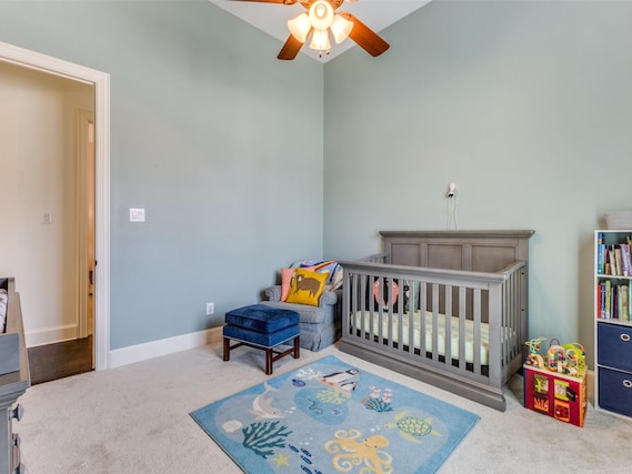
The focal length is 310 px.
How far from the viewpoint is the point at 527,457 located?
1526mm

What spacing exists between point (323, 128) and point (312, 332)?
2.68 metres

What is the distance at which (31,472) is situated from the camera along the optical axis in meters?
1.43

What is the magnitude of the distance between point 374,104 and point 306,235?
5.78 ft

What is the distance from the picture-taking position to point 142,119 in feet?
8.70

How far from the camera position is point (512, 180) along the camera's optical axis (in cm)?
251

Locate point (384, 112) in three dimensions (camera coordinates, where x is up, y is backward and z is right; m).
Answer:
(1.38, -3.40, 0.76)

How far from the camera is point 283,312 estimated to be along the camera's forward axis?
8.66ft

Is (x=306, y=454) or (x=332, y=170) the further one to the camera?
(x=332, y=170)

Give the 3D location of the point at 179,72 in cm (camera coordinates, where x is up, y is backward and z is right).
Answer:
(152, -285, -126)

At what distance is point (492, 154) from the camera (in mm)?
2613

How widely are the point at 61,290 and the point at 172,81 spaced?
2.41m

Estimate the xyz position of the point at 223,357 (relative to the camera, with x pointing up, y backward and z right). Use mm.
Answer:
(-1044, -2657, -794)

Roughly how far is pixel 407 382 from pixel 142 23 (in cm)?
364

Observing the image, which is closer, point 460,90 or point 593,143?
point 593,143

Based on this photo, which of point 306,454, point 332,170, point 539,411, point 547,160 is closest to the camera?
point 306,454

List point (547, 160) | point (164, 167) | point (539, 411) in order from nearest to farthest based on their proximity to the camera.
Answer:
point (539, 411) < point (547, 160) < point (164, 167)

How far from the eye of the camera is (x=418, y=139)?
10.2 ft

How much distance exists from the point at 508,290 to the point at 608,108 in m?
1.41

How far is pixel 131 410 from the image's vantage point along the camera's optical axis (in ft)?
6.35

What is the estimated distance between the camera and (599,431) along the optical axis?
173 cm

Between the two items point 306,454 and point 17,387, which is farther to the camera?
point 306,454

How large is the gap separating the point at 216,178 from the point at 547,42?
9.84 feet
